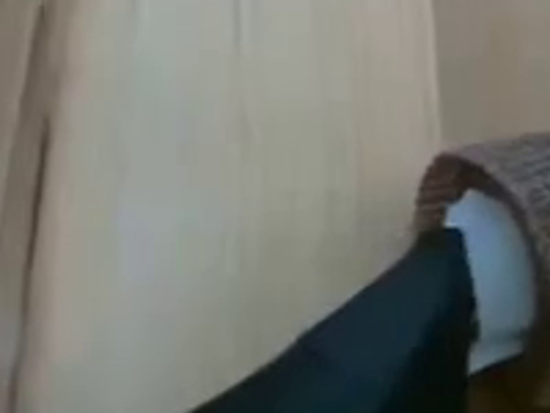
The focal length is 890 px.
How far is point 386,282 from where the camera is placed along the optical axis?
8.9cm

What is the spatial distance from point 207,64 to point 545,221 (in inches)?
2.02

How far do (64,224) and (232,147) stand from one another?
0.021 m

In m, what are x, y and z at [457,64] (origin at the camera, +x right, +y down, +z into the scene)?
(0.026, -0.021, 0.127)

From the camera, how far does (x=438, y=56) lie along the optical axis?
0.416 feet

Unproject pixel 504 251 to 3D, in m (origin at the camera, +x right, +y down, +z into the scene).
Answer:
(0.025, 0.005, 0.096)

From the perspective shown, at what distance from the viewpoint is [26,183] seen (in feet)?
0.370

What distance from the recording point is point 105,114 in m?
0.117

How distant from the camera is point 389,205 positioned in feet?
0.388

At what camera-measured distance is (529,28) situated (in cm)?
13.1

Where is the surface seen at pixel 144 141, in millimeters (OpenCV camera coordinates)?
(-15, -8, 116)

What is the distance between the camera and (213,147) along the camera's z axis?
0.385 ft

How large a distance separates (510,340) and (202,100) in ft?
0.164

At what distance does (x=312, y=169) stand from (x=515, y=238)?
0.033 m

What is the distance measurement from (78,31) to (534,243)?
6.4 cm

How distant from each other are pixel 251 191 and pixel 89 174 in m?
0.019

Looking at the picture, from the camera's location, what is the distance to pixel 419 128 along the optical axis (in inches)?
4.83

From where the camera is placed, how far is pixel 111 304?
4.31 inches
